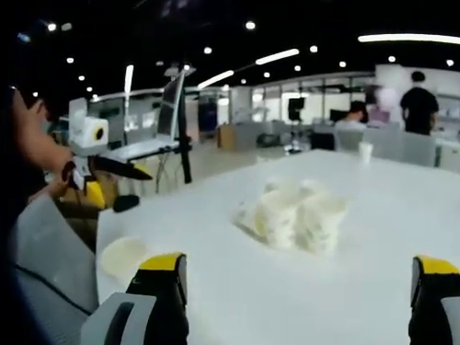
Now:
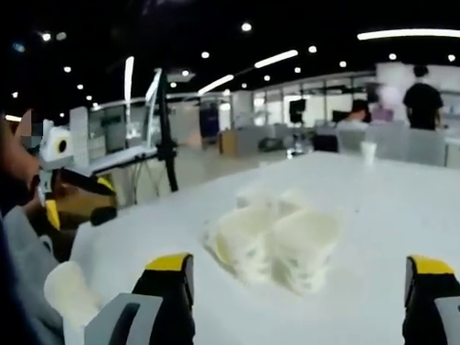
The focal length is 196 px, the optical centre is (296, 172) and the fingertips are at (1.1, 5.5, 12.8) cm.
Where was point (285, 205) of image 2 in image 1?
[305, 190]
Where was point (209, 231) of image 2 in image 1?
[246, 209]
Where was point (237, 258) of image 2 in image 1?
[273, 227]
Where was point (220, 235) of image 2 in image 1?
[260, 209]
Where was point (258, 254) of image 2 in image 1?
[290, 222]
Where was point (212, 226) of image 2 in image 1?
[251, 204]
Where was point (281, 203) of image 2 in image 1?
[302, 189]
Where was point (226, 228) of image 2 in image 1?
[267, 203]
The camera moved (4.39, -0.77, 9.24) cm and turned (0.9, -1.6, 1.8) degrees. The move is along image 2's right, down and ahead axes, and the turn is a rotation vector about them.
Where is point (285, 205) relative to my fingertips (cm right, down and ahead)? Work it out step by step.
Same point in image 1: (305, 190)
Lens distortion: small
Without the rotation = (305, 190) rotated by (-0.9, 1.6, -1.8) degrees = (311, 193)
Parallax in x = 311 − 285 = 26 px
Pixels from centre = 311 − 296 = 15 px
Depth = (focal length × move right − pixels from centre × move ahead) / parallax = (196 × 4.39 − 15 × 9.24) / 26 = (860.44 − 138.6) / 26 = 721.84 / 26 = 27.8 cm
Right of the camera = (x − centre x) × depth / focal length = (285 − 296) × 27.8 / 196 = -1.6 cm
Down from the camera = (y − centre y) × depth / focal length = (205 − 172) × 27.8 / 196 = 4.7 cm
Offset = (right, down, depth) − fingertips = (-1.6, 4.7, 27.8) − (1.1, 5.5, 12.8) = (-2.7, -0.8, 15.0) cm
Between the fingers? no
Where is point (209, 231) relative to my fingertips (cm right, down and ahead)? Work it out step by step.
Same point in image 1: (246, 209)
Lens distortion: too large to triangulate
Depth by eye ≈ 25.3 cm
Right of the camera ≈ -12.7 cm
Down from the camera ≈ 8.5 cm
Offset = (right, down, depth) − fingertips = (-12.7, 8.5, 25.3) − (1.1, 5.5, 12.8) = (-13.8, 3.0, 12.5) cm
Between the fingers? no
